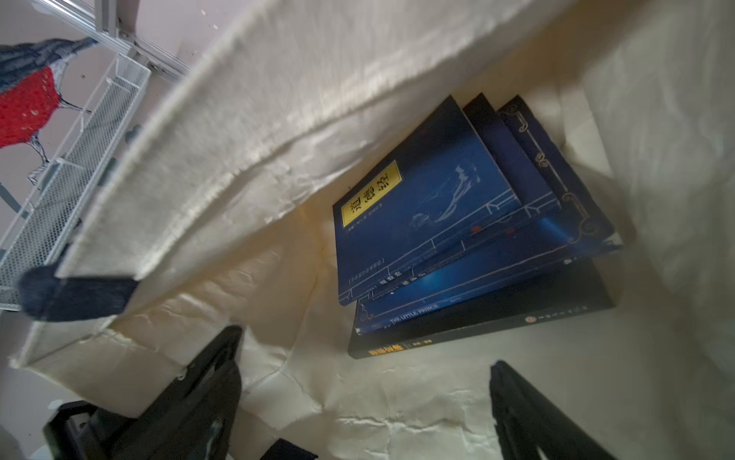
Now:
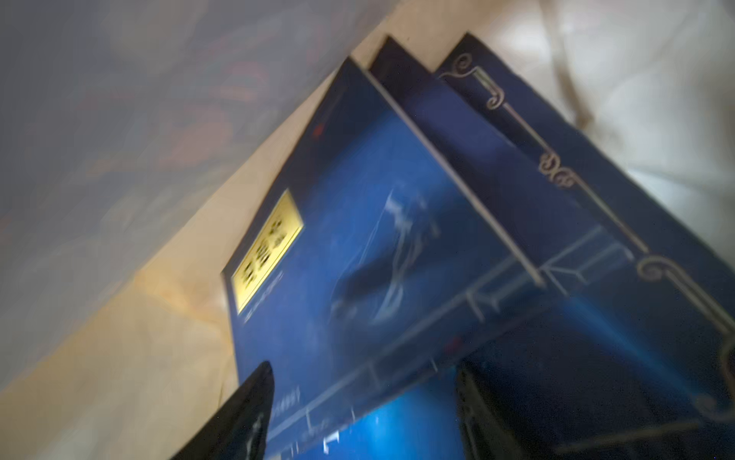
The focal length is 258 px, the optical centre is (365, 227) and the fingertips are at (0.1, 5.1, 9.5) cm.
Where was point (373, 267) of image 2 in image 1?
[442, 197]
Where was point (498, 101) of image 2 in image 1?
[524, 128]
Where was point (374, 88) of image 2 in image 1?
[462, 114]
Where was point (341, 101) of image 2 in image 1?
[440, 119]
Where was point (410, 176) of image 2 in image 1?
[471, 156]
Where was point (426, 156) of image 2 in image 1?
[480, 148]
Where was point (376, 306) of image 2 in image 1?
[440, 214]
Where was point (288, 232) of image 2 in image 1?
[391, 183]
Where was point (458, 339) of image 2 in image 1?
[478, 223]
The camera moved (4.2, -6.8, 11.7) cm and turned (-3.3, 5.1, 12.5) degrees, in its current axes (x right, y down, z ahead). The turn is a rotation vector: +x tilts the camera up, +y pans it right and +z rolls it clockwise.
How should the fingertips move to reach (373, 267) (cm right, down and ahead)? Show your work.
Same point in image 1: (442, 197)
Lens distortion: small
With the camera's turn undone = (442, 197) rotated by (3.3, -5.1, -12.5) degrees = (409, 169)
Shift in y = 169 - 267 = -98 px
Pixels from centre = 169 - 227 = -58 px
Depth = (focal length * move down - pixels from centre * move ahead) / shift = (258 * (-6.8) - (-58) * 11.7) / (-98) = (-1754.4 - (-678.6)) / (-98) = -1075.8 / (-98) = 11.0 cm
Right of the camera = (x - centre x) * depth / focal length = (373 - 365) * 11.0 / 258 = 0.3 cm
Down from the camera = (y - centre y) * depth / focal length = (267 - 227) * 11.0 / 258 = 1.7 cm
Offset = (right, down, depth) - fingertips = (0.3, 1.7, 11.0) - (0.1, 5.1, 9.5) = (0.2, -3.4, 1.5) cm
If I closed now, would that point be between the fingertips? no
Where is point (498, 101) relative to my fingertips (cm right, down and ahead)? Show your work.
Same point in image 1: (524, 128)
Lens distortion: small, but non-square pixels can throw off triangulation
Estimated depth: about 9.4 cm
Right of the camera: about 4.9 cm
Down from the camera: about -4.3 cm
Offset = (right, down, depth) - fingertips = (4.9, -4.3, 9.4) - (0.1, 5.1, 9.5) = (4.8, -9.4, -0.1) cm
If I closed now, would that point be between the fingertips? no
